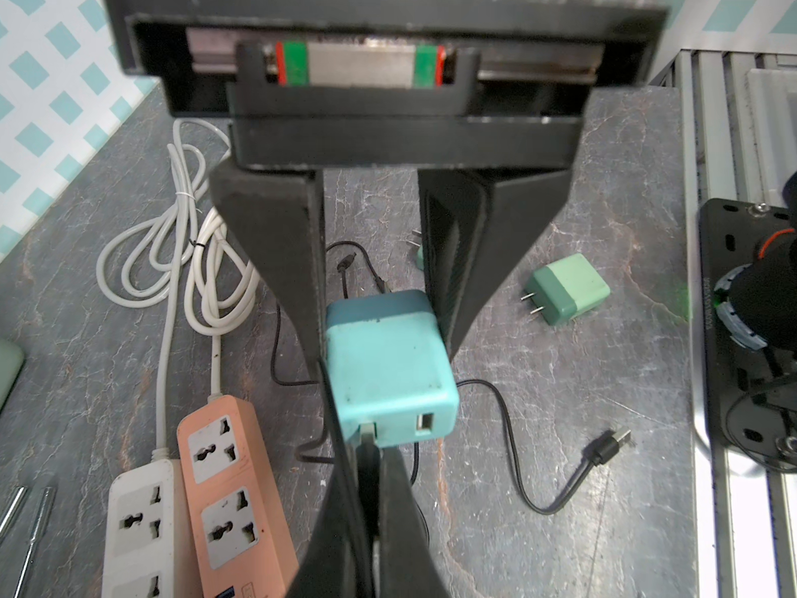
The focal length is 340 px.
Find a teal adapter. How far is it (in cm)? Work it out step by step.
Location: (389, 371)
Edges: (330, 379), (448, 358)
Size in the image = √((448 − 330)² + (379 − 358)²) = 120 px
Physical size ≈ 3.8 cm
Distance from the camera = focal length × physical size ÷ size in the image = 340 × 3.8 ÷ 120 = 10.8 cm
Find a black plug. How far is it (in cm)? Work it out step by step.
Location: (602, 449)
Edges: (589, 460), (627, 429)
Size in the image = √((627 − 589)² + (460 − 429)²) = 49 px
Physical size ≈ 3.2 cm
Distance from the camera = focal length × physical size ÷ size in the image = 340 × 3.2 ÷ 49 = 22.2 cm
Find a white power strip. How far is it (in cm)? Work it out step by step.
Location: (149, 548)
Edges: (107, 528), (190, 528)
Size in the image = 190 − 107 = 83 px
Physical size ≈ 5.7 cm
Distance from the camera = focal length × physical size ÷ size in the image = 340 × 5.7 ÷ 83 = 23.3 cm
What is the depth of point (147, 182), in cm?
43.7
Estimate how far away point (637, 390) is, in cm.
24.8
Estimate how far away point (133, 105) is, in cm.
55.9
